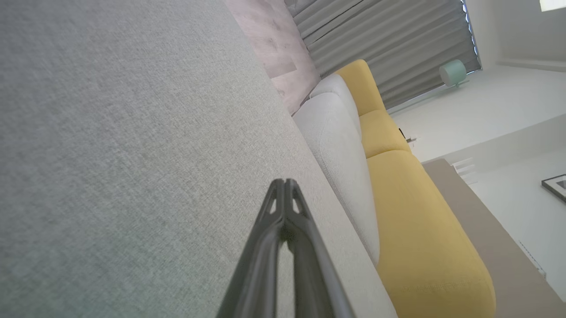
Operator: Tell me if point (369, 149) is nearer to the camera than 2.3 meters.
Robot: yes
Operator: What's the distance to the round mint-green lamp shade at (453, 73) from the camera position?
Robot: about 2.52 meters
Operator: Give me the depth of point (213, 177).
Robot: about 0.17 meters
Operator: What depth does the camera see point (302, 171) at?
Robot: about 0.32 meters
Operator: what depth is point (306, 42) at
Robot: about 3.21 meters
